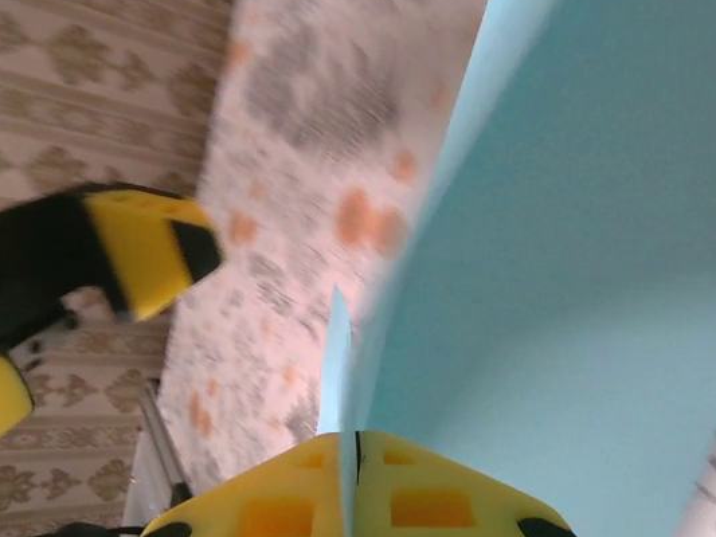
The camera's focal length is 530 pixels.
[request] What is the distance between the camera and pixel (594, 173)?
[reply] I'd estimate 18.9 centimeters.
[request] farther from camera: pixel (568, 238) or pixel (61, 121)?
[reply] Pixel (61, 121) is farther.
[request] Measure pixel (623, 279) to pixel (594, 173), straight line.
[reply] Around 3.9 centimeters, point to point.
